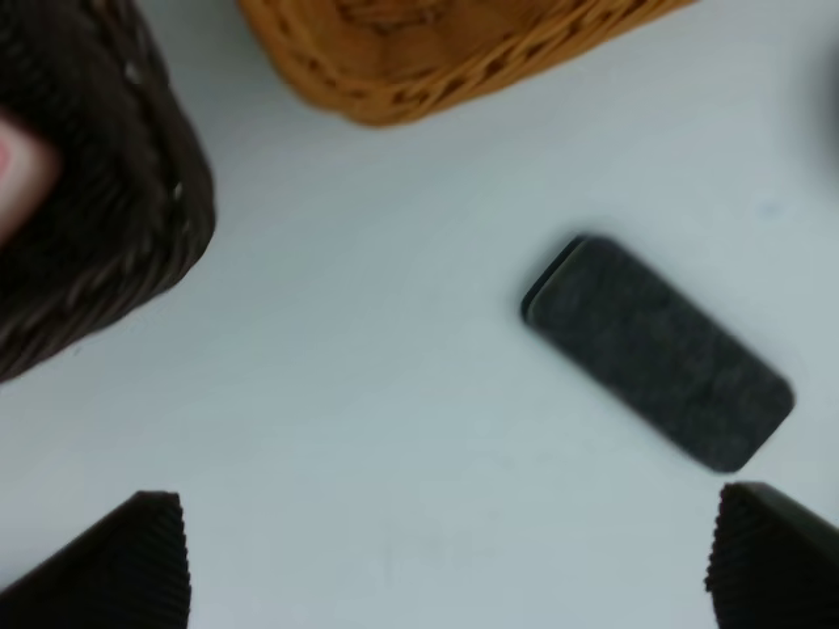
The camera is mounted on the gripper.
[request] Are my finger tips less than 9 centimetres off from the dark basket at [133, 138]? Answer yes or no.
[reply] no
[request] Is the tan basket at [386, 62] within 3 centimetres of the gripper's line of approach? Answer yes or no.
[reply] no
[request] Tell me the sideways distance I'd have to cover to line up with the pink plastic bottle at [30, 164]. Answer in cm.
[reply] Maybe 13 centimetres to the left.
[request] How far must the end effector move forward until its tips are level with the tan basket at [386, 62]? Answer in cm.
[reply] Looks like 17 centimetres.
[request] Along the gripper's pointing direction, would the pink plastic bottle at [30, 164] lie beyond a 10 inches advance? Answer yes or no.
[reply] no
